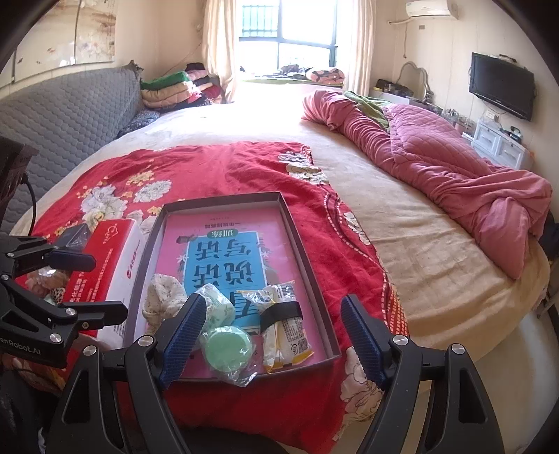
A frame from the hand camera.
1. If you measured straight from the spot at pixel (327, 101) to the spot at pixel (152, 134) with a ruler, what would you get?
917 mm
2. How far is the spot at pixel (370, 102) to the spot at pixel (274, 248)?
1069 mm
3. Say the depth of the spot at pixel (274, 248).
328 mm
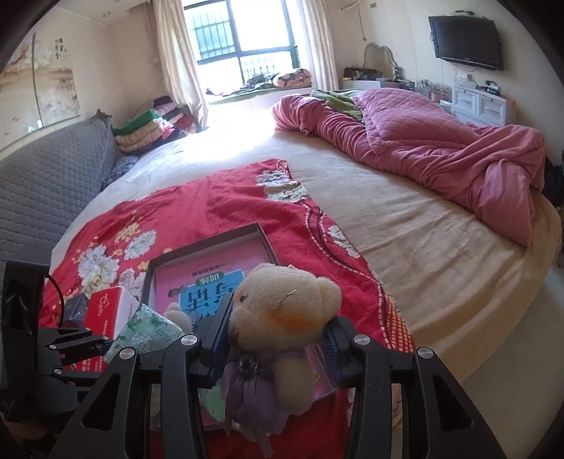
4. If you measured straight from the spot at pixel (262, 165) to the spot at pixel (331, 138) with a ruler, what would you get?
289 mm
5. How far is the spot at pixel (319, 221) to the spot at pixel (432, 272)?
220 mm
6. Say the depth of the spot at pixel (262, 165).
655 mm
